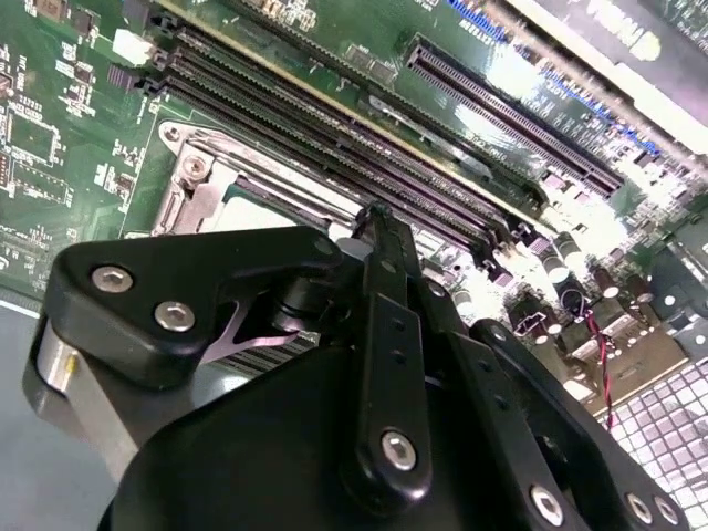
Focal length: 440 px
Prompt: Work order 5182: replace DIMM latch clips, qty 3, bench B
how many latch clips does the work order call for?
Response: 3 clips

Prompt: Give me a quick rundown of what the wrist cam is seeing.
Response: A black gripper with linkage arms and silver screws fills the lower part of the view, over a green computer motherboard. The board has long dark slots, a metal socket frame and a bunch of small components, with some twisted red and black wires on the right. There's a metal grille at the lower right and a plain grey surface at the lower left.

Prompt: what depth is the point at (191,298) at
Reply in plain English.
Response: In camera coordinates, the point at (191,298) has a depth of 0.079 metres.

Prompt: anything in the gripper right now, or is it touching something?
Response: Can't tell, the gripper body blocks the view of its tips.

